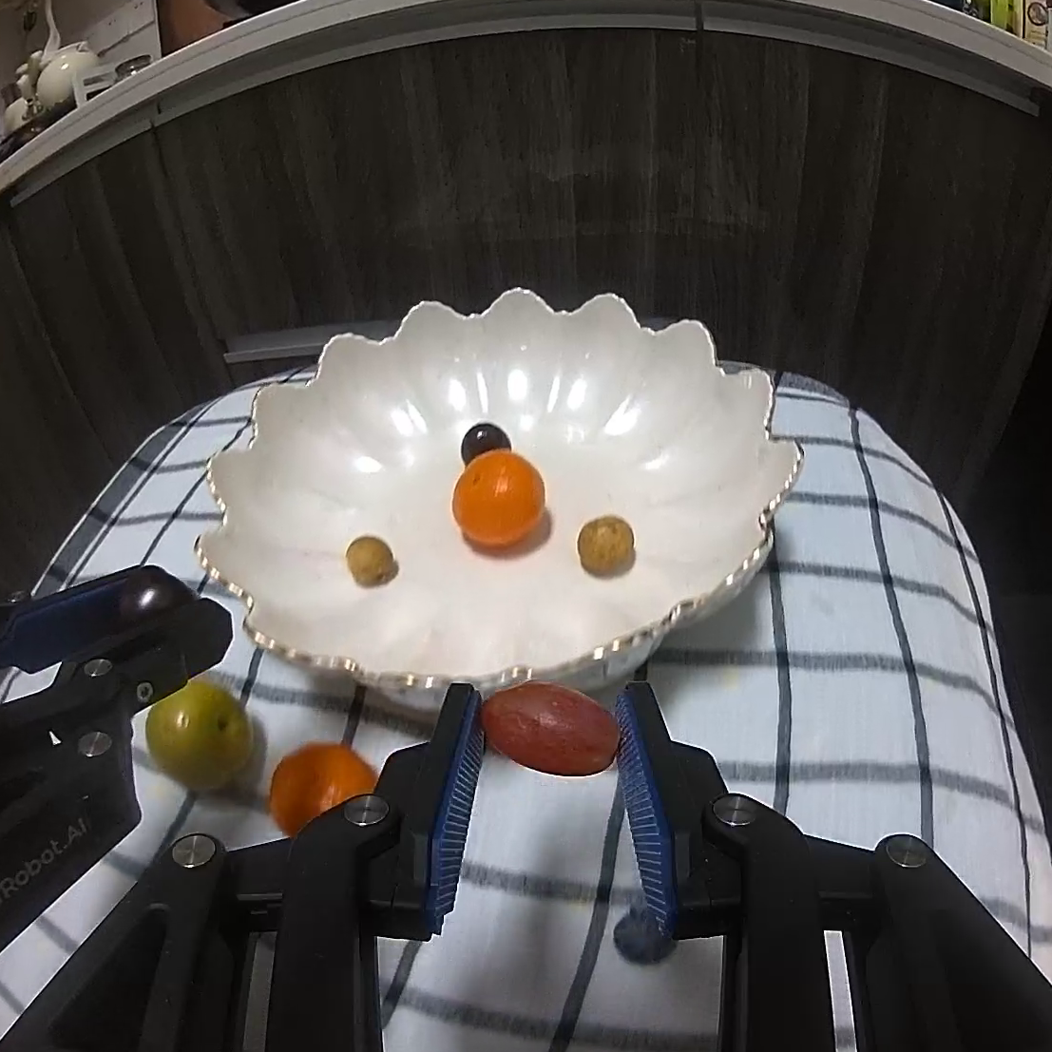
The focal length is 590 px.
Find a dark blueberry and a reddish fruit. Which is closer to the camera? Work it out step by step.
Dark blueberry: pixel (638, 937), depth ≈ 15.9 cm
Reddish fruit: pixel (548, 727), depth ≈ 10.8 cm
Comparison: 10.8 < 15.9
Closer to the camera: reddish fruit
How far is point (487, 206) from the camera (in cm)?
50.9
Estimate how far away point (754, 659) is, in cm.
24.3
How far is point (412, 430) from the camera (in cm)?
35.8
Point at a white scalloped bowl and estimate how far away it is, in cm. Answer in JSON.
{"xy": [627, 418], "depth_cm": 34.4}
